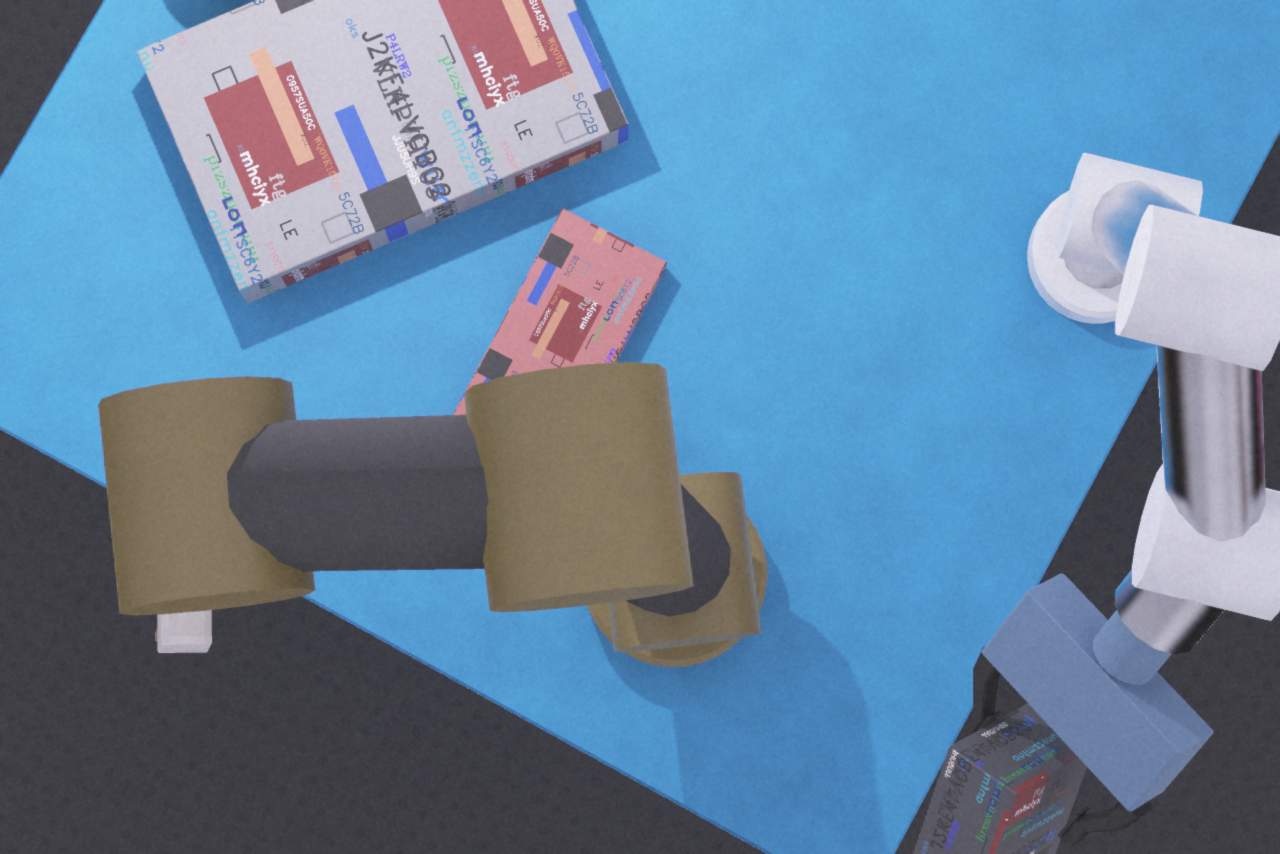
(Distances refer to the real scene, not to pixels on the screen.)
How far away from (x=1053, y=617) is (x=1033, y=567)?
364 millimetres

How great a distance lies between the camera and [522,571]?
1504 mm

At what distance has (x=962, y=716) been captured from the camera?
7.371ft

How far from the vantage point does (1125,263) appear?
6.150 ft

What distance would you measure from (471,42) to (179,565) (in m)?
0.770

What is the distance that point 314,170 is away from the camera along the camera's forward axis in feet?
7.316

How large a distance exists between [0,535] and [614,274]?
934mm

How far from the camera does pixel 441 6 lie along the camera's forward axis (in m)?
2.246

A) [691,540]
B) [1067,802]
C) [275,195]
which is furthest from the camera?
[275,195]

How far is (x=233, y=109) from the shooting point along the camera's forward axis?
223.5 centimetres

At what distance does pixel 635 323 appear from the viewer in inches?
89.05

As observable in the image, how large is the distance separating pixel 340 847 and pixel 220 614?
249 millimetres

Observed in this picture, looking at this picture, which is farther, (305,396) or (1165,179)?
(305,396)

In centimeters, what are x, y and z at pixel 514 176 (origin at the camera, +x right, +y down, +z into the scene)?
(-9.1, -18.2, 224.3)

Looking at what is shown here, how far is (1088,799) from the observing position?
9.612ft

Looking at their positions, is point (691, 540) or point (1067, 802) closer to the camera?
point (691, 540)

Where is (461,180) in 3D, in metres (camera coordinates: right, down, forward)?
(-0.129, -0.178, 2.230)
